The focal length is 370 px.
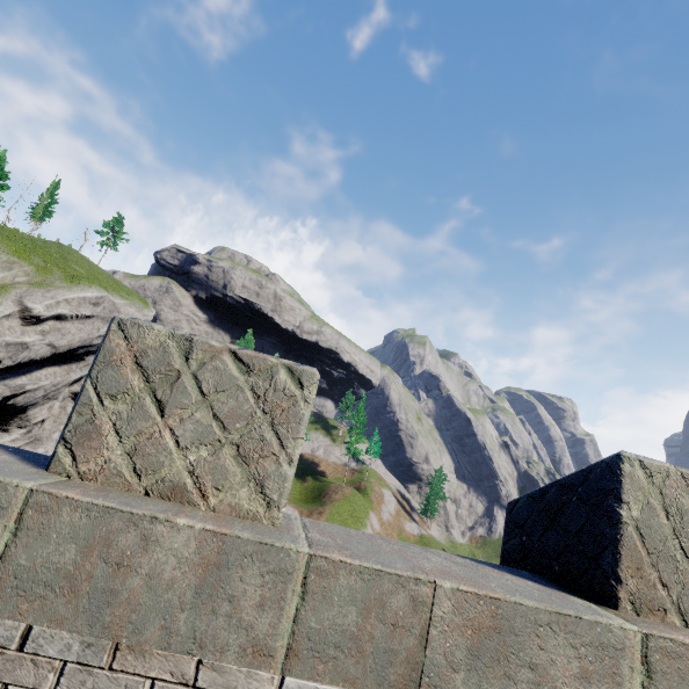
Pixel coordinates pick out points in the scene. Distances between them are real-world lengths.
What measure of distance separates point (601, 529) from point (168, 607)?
2684mm

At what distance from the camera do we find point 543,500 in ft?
10.2

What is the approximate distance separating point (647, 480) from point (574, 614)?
44.0 inches

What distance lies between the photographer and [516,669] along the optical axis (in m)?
1.83

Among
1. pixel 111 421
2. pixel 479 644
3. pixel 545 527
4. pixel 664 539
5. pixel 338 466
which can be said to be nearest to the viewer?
pixel 479 644

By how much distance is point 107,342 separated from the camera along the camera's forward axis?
7.34 feet

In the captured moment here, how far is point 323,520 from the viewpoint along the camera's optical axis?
5129 centimetres

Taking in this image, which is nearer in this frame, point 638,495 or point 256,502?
point 256,502

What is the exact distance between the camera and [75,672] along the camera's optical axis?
5.09 ft

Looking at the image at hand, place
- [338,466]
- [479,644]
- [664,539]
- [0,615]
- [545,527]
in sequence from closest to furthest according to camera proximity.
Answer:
[0,615] → [479,644] → [664,539] → [545,527] → [338,466]

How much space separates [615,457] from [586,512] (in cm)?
45

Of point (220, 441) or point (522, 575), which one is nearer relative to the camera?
point (220, 441)

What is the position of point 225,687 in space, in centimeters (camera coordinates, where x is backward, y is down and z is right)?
(-162, 155, -54)

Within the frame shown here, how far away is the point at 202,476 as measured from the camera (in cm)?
214

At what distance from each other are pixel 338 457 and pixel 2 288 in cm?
5893

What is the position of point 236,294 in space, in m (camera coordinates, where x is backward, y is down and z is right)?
(-73.55, -9.88, -21.68)

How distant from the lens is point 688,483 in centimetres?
258

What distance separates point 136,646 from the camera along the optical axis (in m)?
1.61

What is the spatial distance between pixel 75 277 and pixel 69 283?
3.37ft

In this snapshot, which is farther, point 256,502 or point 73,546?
point 256,502

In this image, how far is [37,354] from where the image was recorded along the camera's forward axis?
31552 mm

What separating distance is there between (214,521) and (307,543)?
51cm

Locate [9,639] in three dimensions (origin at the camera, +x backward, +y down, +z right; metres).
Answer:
(-1.54, 1.28, -1.46)
